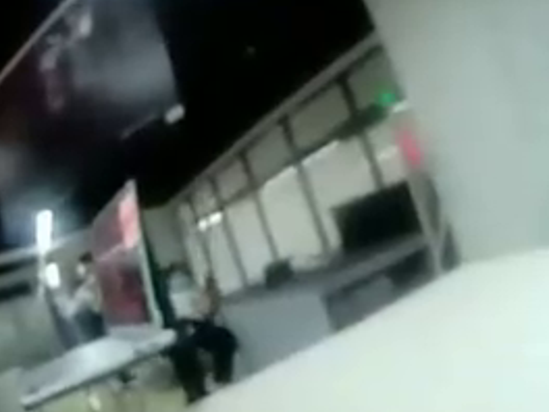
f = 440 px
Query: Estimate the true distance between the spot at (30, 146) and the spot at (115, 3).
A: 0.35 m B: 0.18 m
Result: A: 0.35 m
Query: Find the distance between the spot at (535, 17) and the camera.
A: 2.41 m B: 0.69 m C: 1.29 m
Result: A: 2.41 m
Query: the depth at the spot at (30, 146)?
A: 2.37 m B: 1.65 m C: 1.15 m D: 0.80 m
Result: D: 0.80 m
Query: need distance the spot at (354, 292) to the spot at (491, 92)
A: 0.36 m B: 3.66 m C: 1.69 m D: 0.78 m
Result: C: 1.69 m
